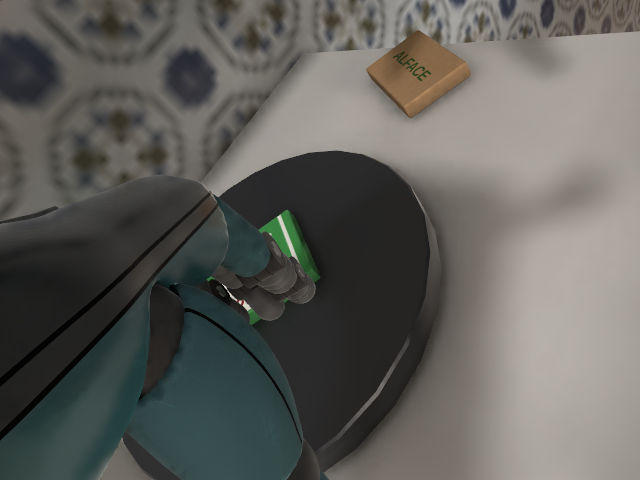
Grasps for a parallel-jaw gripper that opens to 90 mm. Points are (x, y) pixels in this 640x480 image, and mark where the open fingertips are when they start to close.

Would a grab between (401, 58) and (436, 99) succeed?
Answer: No

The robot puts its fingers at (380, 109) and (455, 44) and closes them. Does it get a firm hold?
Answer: Yes

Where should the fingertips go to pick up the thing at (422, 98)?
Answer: [[377, 103], [455, 46]]

